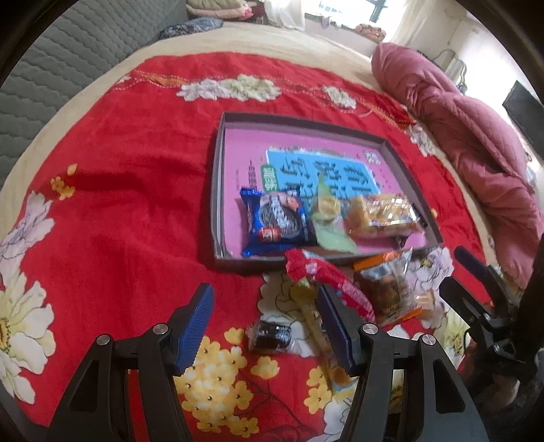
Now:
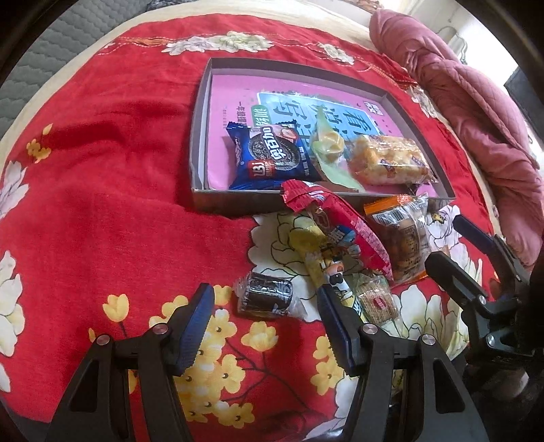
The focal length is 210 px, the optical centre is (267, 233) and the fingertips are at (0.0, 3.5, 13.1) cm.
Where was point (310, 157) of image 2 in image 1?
[310, 223]
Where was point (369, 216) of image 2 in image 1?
[358, 272]
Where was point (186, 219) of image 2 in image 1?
[208, 277]
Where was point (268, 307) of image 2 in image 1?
[272, 346]
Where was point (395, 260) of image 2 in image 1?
[379, 307]
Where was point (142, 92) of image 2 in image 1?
[162, 144]
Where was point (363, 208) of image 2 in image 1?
[352, 265]
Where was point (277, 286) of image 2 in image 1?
[279, 331]
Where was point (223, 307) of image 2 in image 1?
[237, 345]
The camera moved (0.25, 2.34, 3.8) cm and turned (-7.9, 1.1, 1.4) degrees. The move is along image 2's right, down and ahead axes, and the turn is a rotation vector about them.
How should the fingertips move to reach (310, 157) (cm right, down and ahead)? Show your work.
In image 1: (310, 223)
Lens distortion: too large to triangulate
Estimated depth ~ 15.4 cm
Right of the camera ~ 3.3 cm
Down from the camera ~ -5.9 cm
From the fingertips = (right, down, depth) - fingertips = (3.3, -5.9, 15.4) - (0.0, 3.5, 13.1) = (3.3, -9.4, 2.3) cm
If I closed now, would that point be between the fingertips? no
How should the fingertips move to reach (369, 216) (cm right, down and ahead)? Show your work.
In image 1: (358, 272)
Lens distortion: too large to triangulate
Estimated depth ~ 15.7 cm
Right of the camera ~ 8.3 cm
Down from the camera ~ -1.3 cm
From the fingertips = (right, down, depth) - fingertips = (8.3, -1.3, 15.7) - (0.0, 3.5, 13.1) = (8.3, -4.8, 2.6) cm
If I closed now, would that point be between the fingertips? no
